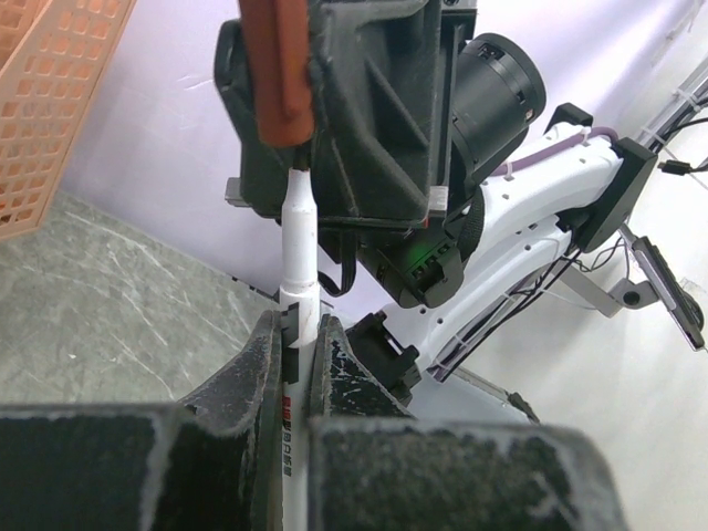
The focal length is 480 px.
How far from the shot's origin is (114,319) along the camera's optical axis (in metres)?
0.473

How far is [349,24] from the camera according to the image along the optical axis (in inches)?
3.80

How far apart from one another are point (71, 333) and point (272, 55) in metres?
0.435

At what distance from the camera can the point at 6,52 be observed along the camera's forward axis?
427 millimetres

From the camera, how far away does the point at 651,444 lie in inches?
54.12

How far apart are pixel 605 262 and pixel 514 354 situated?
358mm

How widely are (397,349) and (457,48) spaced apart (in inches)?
11.76

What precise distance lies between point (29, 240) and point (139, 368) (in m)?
0.193

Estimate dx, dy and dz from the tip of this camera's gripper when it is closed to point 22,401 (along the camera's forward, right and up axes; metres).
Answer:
(0.197, -0.237, -0.085)

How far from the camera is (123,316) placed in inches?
19.01

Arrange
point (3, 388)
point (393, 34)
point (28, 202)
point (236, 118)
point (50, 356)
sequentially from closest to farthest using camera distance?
point (236, 118) → point (393, 34) → point (3, 388) → point (50, 356) → point (28, 202)

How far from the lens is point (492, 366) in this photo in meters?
1.115

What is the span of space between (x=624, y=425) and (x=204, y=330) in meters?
1.233

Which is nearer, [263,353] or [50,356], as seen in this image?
[263,353]

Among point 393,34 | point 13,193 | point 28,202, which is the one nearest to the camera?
point 393,34

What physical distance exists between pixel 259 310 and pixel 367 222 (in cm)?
52.6

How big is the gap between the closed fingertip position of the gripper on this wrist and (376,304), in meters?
0.656

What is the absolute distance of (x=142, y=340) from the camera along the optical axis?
1.550 feet

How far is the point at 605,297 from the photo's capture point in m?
0.810

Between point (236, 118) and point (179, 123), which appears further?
point (179, 123)

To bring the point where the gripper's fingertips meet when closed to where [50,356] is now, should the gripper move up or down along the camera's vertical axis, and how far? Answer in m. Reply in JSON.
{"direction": "down", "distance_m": 0.060}

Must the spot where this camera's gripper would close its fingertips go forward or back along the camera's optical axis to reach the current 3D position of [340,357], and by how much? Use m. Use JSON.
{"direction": "back", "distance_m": 0.046}

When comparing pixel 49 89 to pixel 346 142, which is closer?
pixel 346 142

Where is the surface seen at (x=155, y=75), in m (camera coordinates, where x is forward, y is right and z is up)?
(0.596, -0.254, 0.243)

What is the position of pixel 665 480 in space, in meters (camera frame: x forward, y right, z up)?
(1.480, 0.941, -0.652)

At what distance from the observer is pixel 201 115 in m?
0.625

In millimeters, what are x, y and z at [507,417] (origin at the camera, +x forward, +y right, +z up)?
(878, 277, -276)
